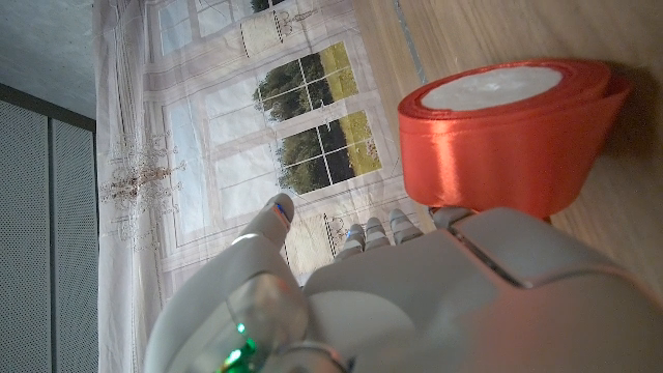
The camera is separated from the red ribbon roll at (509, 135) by 4 inches.
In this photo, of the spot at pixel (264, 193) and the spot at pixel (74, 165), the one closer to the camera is the spot at pixel (264, 193).
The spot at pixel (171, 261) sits 23 inches from the camera.
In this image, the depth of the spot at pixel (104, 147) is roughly 27 inches.
